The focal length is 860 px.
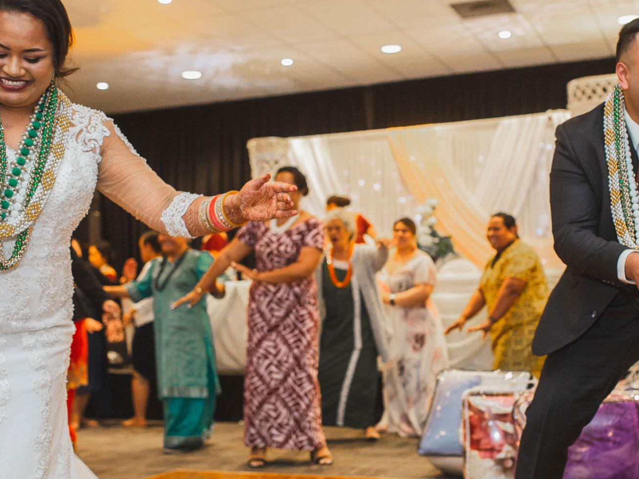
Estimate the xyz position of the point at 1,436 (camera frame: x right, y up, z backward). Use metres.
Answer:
(-0.64, -0.40, -1.75)

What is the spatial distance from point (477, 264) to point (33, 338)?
23.8ft

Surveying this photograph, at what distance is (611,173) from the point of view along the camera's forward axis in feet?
6.97

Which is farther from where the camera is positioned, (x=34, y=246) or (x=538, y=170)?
(x=538, y=170)

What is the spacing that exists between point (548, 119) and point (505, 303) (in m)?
4.27

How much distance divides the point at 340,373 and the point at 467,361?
1.76 metres

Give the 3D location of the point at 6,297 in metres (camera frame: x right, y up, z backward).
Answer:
(-0.65, -0.12, -1.81)

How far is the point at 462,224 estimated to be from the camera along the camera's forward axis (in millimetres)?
9024

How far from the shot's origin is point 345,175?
9.92 m

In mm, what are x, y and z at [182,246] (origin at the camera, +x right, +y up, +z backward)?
(-910, -46, -5780)

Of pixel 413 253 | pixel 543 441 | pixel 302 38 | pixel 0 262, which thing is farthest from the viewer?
pixel 302 38

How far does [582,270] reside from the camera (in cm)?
209

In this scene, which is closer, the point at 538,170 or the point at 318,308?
the point at 318,308

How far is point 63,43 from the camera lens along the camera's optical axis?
1.88 metres

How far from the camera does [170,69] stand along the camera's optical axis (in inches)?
360

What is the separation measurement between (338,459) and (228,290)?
9.43 feet

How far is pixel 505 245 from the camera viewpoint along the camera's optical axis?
5038mm

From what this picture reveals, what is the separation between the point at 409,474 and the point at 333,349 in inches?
65.9

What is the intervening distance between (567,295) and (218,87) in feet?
27.5

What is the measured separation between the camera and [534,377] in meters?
3.94

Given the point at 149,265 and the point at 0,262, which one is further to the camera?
the point at 149,265

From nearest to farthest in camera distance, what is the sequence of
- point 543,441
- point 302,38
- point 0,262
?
point 0,262 < point 543,441 < point 302,38

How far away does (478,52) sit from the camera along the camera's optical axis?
340 inches
